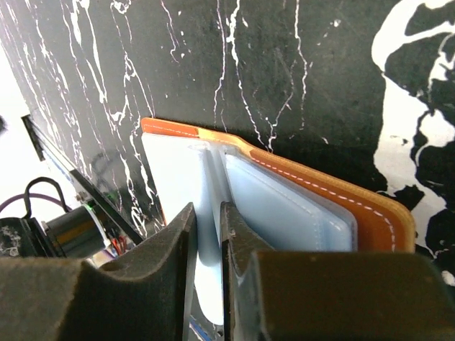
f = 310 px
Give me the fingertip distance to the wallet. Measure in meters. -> Estimated at 0.066 meters.
